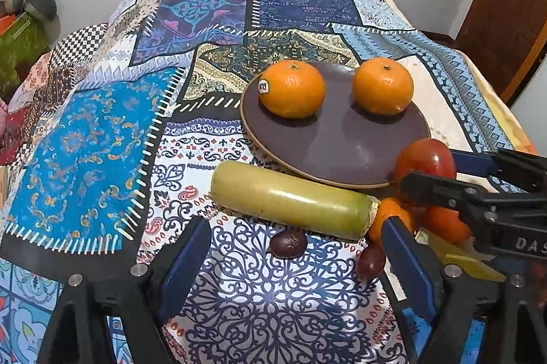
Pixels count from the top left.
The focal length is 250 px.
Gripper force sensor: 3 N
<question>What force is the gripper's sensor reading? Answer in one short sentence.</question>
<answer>The gripper force sensor reads 3 N.</answer>
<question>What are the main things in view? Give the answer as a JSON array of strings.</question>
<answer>["dark plate", "oranges", "shiny red round fruit", "long pale green cylinder-shaped item", "small dark reddish-brown oval items", "patterned covering", "black gripper parts"]</answer>
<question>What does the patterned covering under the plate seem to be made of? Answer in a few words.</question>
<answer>Patchwork fabric</answer>
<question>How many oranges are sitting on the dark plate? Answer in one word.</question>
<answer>Two</answer>
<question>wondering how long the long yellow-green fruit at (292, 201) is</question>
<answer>Roughly 110 mm</answer>
